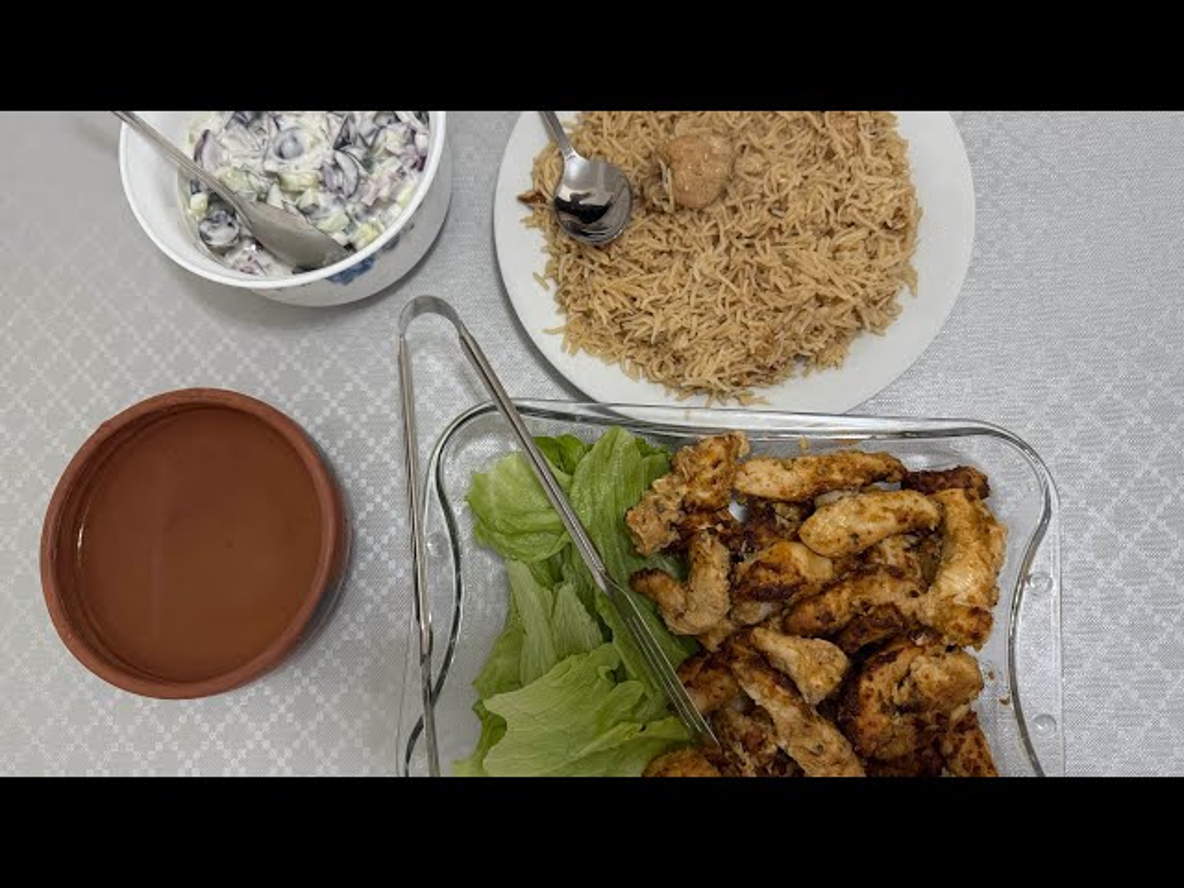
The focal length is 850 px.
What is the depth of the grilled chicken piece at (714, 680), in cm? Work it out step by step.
Opposite edges: (694, 656), (724, 709)
True size ≈ 3.0 cm
Size in the image = √((724 - 694)² + (709 - 656)²) = 61 px
Depth = focal length · true size / size in the image = 850 · 3.0 / 61 = 41.8 cm
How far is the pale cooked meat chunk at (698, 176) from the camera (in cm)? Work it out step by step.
Opposite edges: (698, 132), (698, 210)
True size ≈ 4.4 cm
Size in the image = 210 - 132 = 78 px
Depth = focal length · true size / size in the image = 850 · 4.4 / 78 = 47.9 cm
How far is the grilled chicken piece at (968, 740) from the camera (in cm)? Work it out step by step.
Opposite edges: (969, 711), (991, 777)
True size ≈ 3.5 cm
Size in the image = √((991 - 969)² + (777 - 711)²) = 70 px
Depth = focal length · true size / size in the image = 850 · 3.5 / 70 = 42.5 cm
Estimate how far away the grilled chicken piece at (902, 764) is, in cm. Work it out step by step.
Opposite edges: (868, 762), (942, 762)
True size ≈ 3.7 cm
Size in the image = 942 - 868 = 74 px
Depth = focal length · true size / size in the image = 850 · 3.7 / 74 = 42.5 cm
